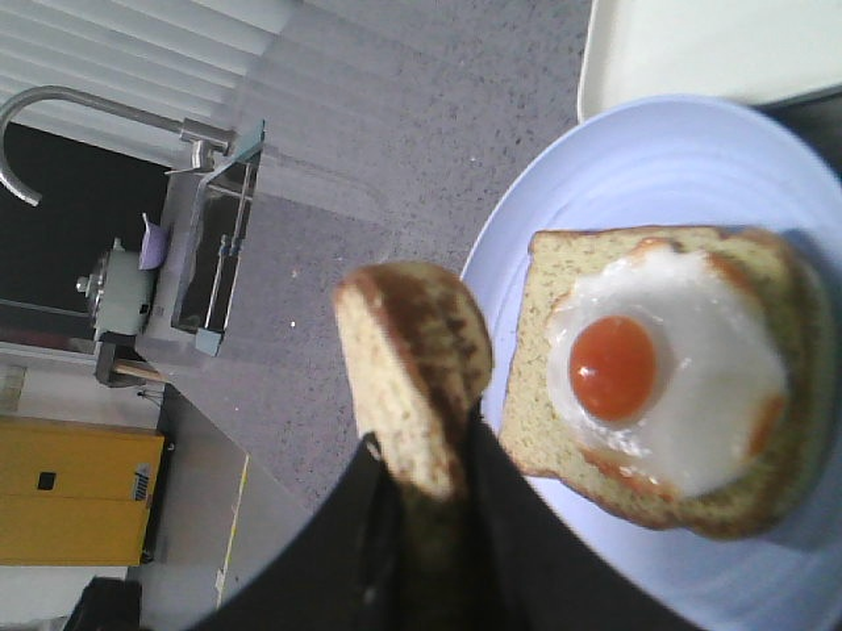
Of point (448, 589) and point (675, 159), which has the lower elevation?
point (675, 159)

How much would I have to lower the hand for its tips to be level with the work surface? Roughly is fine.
15 cm

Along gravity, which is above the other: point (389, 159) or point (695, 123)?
point (695, 123)

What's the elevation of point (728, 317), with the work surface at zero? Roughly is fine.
3 cm

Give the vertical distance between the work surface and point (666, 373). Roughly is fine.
3 cm

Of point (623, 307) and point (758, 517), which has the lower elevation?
point (758, 517)

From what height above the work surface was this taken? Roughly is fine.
21 cm

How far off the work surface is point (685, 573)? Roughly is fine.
0 cm

